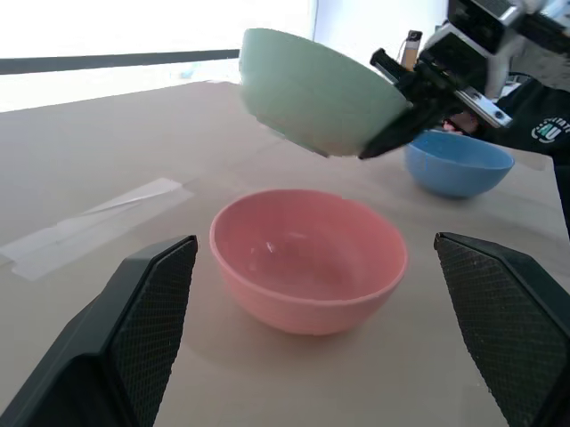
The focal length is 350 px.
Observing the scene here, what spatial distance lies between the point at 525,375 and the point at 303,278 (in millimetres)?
218

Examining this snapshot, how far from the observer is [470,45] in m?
0.23

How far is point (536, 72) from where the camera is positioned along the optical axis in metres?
0.27

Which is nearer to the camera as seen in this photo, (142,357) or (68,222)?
(142,357)

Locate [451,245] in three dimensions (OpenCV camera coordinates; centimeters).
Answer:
(4.5, 0.8, 9.4)

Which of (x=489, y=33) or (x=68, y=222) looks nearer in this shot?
(x=489, y=33)

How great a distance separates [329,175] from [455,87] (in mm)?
246

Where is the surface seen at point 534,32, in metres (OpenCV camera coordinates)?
(0.163, -0.120, 0.225)

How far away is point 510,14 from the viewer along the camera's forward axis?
0.22m

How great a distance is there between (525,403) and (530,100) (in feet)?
3.29

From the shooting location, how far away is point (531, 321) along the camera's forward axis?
0.212 ft

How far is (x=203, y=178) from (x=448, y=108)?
288mm

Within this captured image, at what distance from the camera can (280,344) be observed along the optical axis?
232mm

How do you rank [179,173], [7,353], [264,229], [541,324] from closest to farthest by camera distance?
[541,324]
[7,353]
[264,229]
[179,173]

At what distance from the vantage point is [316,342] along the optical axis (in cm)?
23.6

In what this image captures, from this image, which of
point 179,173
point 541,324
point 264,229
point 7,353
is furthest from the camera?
point 179,173

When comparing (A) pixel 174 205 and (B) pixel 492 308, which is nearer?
(B) pixel 492 308

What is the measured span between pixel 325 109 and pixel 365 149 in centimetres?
6.1

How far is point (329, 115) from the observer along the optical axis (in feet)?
0.77

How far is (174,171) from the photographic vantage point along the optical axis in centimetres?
44.7

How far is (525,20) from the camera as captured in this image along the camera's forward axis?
0.735 feet

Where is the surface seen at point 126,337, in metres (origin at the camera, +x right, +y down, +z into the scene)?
(-0.028, 0.021, 0.061)

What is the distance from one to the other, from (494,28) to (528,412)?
24.4 cm
